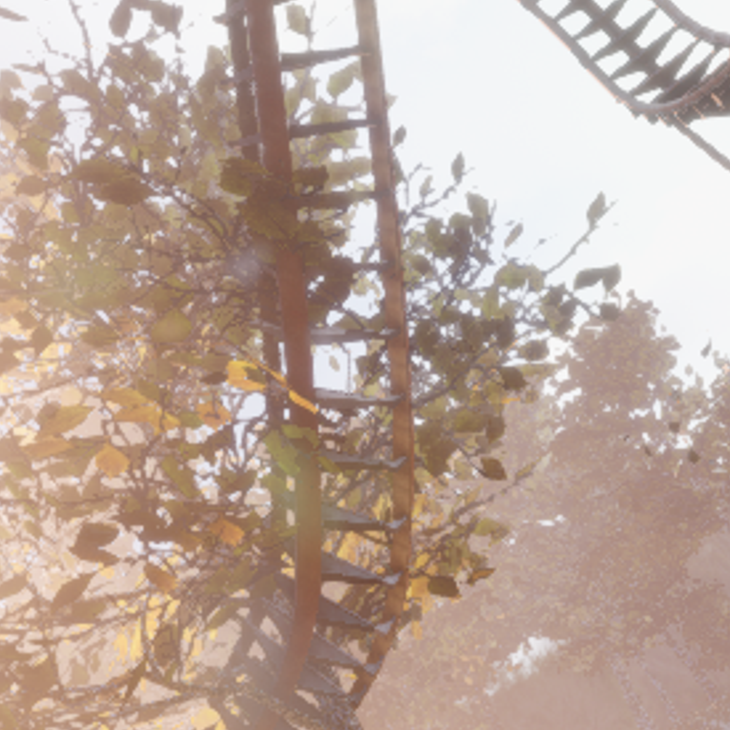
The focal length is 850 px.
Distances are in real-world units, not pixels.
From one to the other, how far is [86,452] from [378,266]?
13.6 feet

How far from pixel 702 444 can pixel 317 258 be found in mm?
54884

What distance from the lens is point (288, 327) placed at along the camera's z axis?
11.0 meters

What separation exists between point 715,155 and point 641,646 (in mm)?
74611

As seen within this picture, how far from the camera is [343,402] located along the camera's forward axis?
37.6ft

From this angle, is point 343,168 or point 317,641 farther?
point 343,168

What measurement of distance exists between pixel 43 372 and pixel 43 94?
6.90 m

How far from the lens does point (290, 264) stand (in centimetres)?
1074

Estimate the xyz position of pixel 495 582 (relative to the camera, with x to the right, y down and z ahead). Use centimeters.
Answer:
(990, 1619, 6868)

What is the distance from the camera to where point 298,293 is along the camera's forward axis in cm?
1087

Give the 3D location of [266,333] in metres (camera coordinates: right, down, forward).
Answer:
(-1.46, -0.55, 12.45)

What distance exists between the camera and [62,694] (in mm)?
11341

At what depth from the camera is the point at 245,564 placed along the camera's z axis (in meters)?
11.8

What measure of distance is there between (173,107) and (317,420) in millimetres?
7968

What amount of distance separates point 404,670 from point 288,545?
42465mm

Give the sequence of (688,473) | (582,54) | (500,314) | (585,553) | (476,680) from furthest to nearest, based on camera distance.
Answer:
(476,680) > (585,553) > (688,473) > (582,54) > (500,314)

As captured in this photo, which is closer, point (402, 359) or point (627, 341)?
point (402, 359)

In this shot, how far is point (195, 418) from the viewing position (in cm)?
1113

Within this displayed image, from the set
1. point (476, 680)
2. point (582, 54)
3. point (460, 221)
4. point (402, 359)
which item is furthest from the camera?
point (476, 680)

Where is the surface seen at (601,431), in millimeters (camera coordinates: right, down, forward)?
(17403, 4405, 64699)

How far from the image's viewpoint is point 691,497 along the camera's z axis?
59365mm

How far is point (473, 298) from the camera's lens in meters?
14.7

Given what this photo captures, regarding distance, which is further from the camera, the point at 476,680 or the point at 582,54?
the point at 476,680
